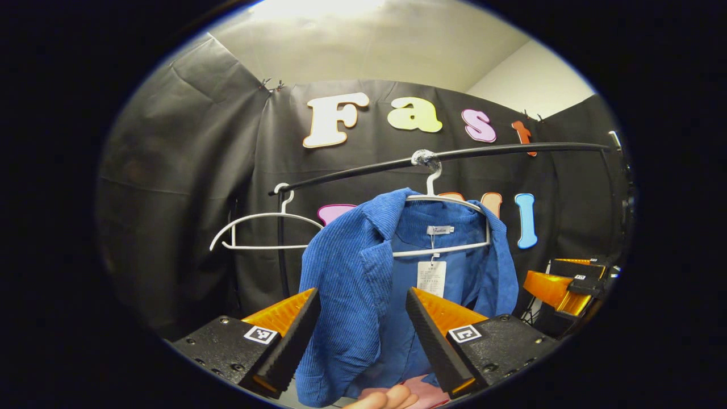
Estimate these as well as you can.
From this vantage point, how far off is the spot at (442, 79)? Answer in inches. 48.4 in
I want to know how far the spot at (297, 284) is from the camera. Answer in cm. 57.9 cm
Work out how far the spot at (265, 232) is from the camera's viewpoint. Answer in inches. 23.1 in
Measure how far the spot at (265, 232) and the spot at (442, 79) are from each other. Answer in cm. 203.0 cm
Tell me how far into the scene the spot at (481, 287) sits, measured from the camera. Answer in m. 0.263 m
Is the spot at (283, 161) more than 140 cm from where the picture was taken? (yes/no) No
